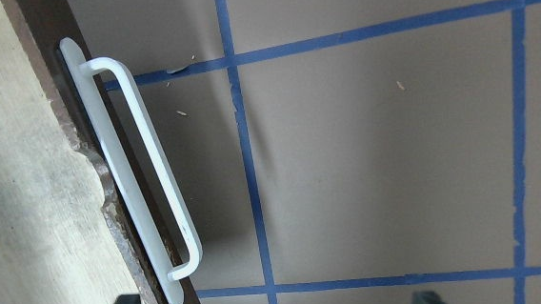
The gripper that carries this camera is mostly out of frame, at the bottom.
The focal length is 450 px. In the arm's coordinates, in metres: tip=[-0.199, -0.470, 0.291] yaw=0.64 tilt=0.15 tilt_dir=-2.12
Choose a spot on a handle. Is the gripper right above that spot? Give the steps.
Handle: pixel (82, 70)
Where the gripper would land: (302, 159)
Gap right in the picture ≈ -0.144 m
Gap up in the picture ≈ 0.084 m
Picture right, in the arm's axes = (cos(yaw), sin(yaw)) = (cos(0.64), sin(0.64)) = (0.802, 0.597)
Picture up, in the arm's axes = (-sin(yaw), cos(yaw)) = (-0.597, 0.802)
Move = gap right * picture right + gap up * picture up = -0.144 * (0.802, 0.597) + 0.084 * (-0.597, 0.802) = (-0.166, -0.019) m
Target = tip + move = (-0.199, -0.470) + (-0.166, -0.019) = (-0.365, -0.489) m
Distance to move = sqrt((-0.166)^2 + (-0.019)^2) = 0.167 m
Lined up (within 0.02 m)? 0.167 >= 0.02, so no
